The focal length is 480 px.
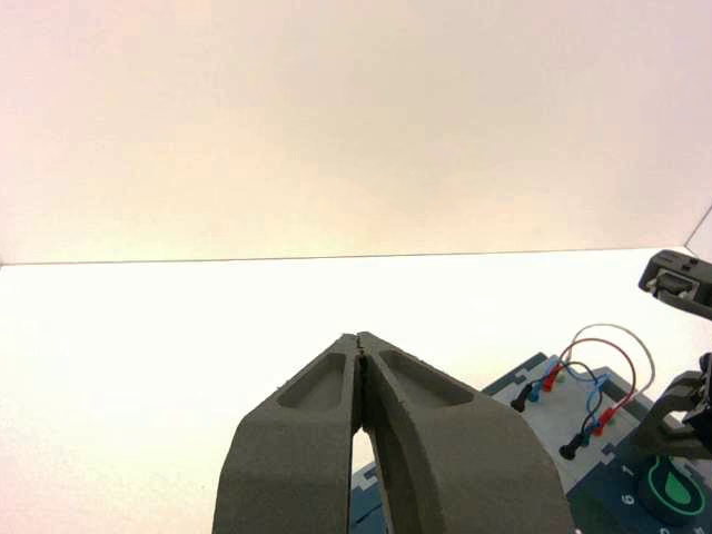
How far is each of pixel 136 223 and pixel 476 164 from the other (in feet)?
1.53

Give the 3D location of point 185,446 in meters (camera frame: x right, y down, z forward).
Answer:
(-0.170, 0.180, 0.469)

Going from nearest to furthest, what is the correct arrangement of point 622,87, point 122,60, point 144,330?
1. point 122,60
2. point 144,330
3. point 622,87

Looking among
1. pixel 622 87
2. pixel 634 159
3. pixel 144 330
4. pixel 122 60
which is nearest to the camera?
pixel 122 60

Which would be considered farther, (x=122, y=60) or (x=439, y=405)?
(x=122, y=60)

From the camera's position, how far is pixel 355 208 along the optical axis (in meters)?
0.68

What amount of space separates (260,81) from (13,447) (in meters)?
0.46

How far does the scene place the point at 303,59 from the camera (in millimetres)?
538

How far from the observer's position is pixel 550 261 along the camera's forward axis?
0.79 m

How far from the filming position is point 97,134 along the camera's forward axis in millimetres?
540

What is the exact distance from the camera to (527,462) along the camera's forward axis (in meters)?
0.07

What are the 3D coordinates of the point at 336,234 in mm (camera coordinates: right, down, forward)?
(-29, -48, 700)

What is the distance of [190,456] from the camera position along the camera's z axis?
46.2 centimetres

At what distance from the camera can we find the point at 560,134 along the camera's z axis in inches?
26.34

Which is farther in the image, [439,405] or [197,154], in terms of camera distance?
[197,154]

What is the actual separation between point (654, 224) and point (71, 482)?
89.1 centimetres

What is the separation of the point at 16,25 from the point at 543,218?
71.7 centimetres

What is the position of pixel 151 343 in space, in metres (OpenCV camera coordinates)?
(-0.243, 0.091, 0.558)

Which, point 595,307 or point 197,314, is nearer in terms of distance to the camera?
point 197,314

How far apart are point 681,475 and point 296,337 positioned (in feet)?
1.31

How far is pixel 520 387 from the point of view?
485 millimetres

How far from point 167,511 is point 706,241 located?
890 mm

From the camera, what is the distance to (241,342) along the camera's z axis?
58.0 centimetres
